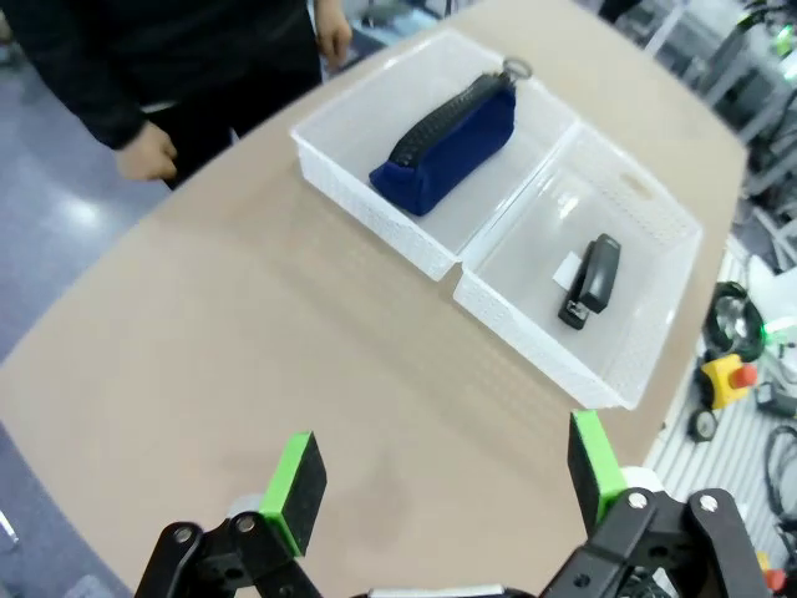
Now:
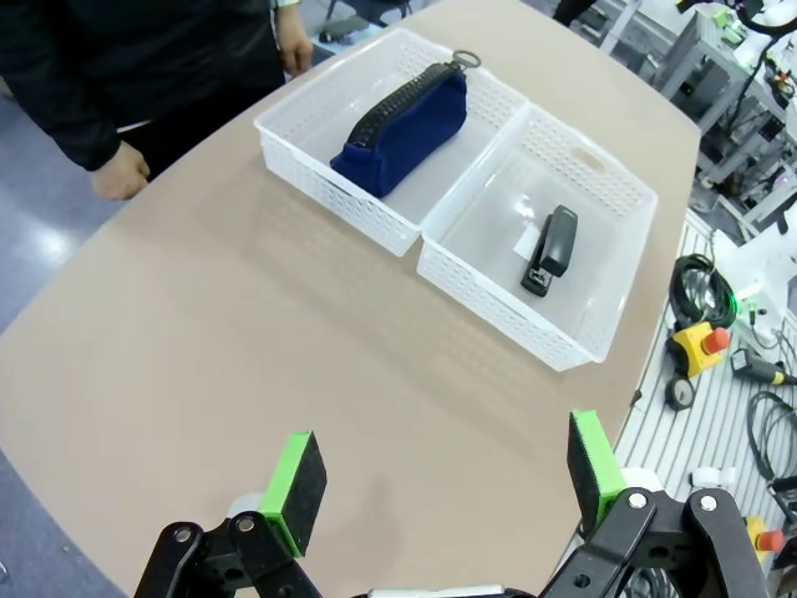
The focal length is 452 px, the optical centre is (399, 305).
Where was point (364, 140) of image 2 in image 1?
[406, 158]
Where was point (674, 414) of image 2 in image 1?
[694, 445]
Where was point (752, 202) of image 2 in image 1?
[787, 217]
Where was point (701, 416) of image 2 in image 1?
[720, 449]
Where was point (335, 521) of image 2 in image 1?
[354, 547]
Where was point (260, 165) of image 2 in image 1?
[297, 173]
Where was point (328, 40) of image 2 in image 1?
[370, 25]
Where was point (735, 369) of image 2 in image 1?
[759, 402]
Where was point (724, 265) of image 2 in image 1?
[757, 294]
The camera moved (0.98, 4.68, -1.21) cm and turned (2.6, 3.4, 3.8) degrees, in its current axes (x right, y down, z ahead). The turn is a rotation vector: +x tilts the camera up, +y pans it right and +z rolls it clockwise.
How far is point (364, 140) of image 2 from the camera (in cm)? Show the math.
In image 1: (406, 158)
Lens distortion: too large to triangulate
Estimated depth ≈ 44.0 cm
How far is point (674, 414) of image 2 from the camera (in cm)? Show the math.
In image 1: (694, 445)
Lens distortion: too large to triangulate
Estimated depth ≈ 63.6 cm
